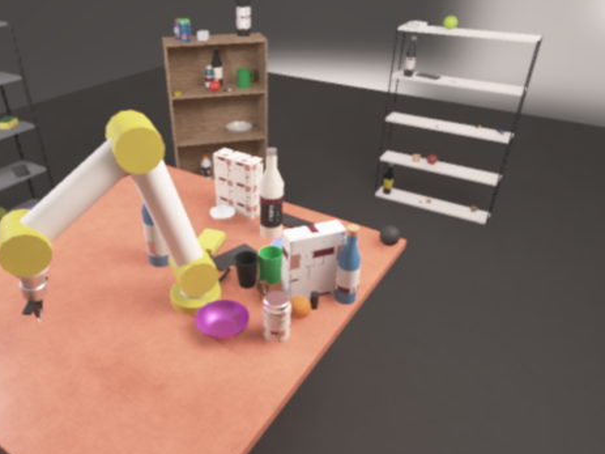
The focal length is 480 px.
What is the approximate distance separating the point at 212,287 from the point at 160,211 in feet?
0.877

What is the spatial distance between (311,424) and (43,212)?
53.51 inches

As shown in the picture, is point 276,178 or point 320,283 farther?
point 276,178

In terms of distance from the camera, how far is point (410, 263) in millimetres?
2865

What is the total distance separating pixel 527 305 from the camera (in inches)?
102.01

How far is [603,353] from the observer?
2.321 meters

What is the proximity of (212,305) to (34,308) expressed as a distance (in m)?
0.427

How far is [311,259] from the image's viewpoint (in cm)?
128.1

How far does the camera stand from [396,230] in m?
1.564

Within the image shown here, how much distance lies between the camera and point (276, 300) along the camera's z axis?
1.154m

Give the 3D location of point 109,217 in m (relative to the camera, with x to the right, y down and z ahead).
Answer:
(-0.694, -0.033, 1.680)

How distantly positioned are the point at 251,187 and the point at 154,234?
399mm

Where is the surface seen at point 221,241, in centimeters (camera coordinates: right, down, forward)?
(-26.4, 4.7, 154.8)

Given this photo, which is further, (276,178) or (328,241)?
(276,178)

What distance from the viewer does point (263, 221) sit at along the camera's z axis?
5.191 feet

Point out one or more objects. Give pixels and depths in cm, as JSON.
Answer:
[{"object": "bottle", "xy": [348, 268], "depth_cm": 127.3}, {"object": "mug", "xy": [271, 266], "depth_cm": 136.4}, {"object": "box", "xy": [311, 258], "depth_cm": 127.9}, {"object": "bowl", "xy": [222, 319], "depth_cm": 125.3}]

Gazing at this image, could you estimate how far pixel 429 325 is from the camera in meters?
2.424
